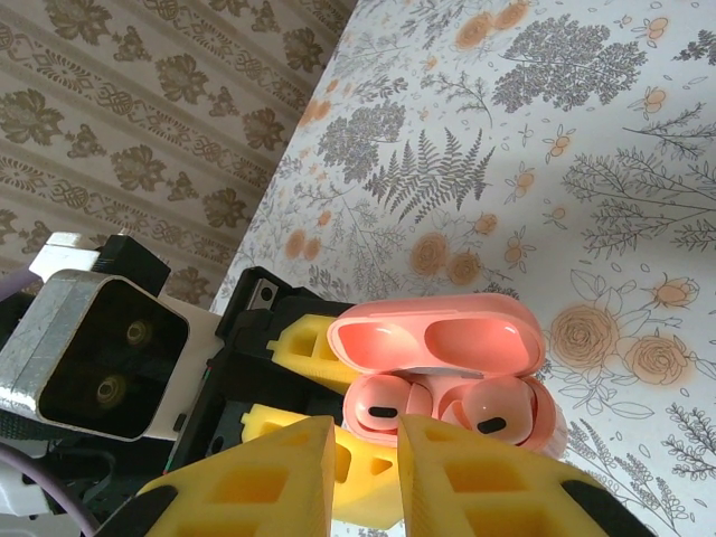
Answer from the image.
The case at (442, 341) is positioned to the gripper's right.
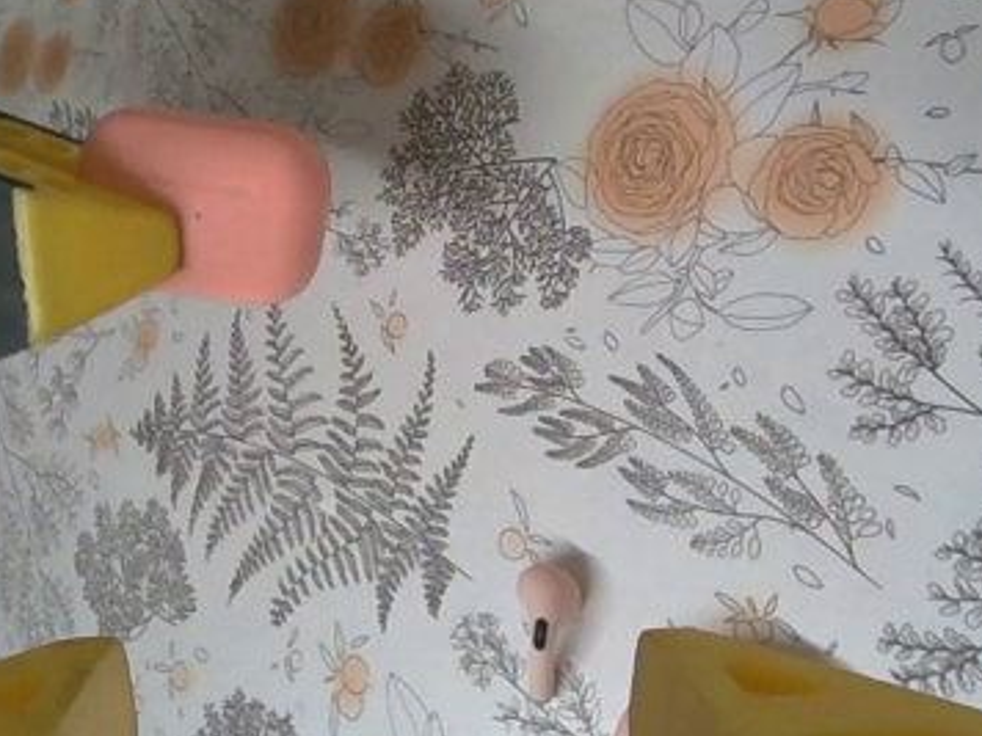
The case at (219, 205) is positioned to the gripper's left.
